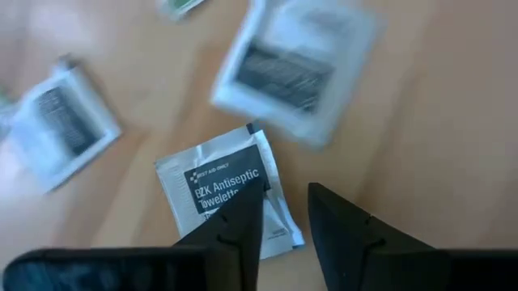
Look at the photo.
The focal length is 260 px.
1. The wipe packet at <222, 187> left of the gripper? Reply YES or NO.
YES
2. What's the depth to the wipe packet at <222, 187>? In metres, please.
0.114 metres
